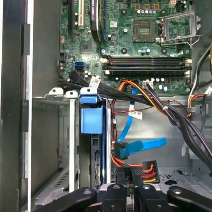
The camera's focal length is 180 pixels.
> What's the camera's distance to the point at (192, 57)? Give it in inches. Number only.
12.9
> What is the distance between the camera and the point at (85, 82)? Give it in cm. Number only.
26.3
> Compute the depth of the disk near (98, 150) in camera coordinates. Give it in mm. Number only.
187
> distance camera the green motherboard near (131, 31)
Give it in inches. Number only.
12.9
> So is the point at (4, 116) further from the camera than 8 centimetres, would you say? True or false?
True
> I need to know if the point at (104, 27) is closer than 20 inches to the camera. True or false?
True
